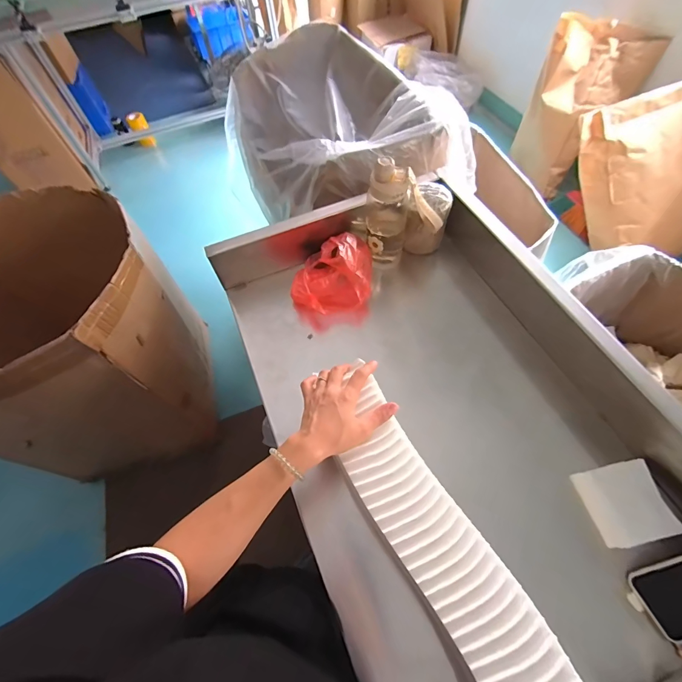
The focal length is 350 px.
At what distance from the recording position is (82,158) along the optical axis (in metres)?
2.10

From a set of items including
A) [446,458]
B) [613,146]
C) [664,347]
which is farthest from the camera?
[613,146]

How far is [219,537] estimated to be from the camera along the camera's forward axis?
36.9 cm

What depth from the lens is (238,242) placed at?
0.66m

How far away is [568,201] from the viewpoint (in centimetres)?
189.2

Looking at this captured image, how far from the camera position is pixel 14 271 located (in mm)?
1173

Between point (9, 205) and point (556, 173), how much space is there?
2.30 m

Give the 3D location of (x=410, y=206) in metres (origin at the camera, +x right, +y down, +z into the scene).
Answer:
(0.133, -0.259, 0.665)

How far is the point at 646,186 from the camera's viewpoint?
1.42 m

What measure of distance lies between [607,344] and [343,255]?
451mm

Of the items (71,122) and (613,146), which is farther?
(71,122)

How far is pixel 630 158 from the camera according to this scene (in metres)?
1.46

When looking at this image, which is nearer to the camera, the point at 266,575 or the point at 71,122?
the point at 266,575

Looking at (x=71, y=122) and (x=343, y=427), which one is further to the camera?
(x=71, y=122)

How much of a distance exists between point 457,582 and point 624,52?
221.6 cm

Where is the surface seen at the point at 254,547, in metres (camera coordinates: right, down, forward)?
(-0.118, 0.279, 0.470)

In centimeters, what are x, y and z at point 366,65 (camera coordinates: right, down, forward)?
(7.0, -74.4, 93.7)

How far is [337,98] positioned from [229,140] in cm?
48.1

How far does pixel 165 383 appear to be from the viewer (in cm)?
103.6

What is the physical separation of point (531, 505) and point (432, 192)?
0.57 m

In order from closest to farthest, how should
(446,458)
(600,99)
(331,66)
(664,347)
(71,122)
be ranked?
(446,458) → (664,347) → (331,66) → (600,99) → (71,122)

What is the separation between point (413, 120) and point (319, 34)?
0.55 metres

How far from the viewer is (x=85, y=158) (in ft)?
6.93
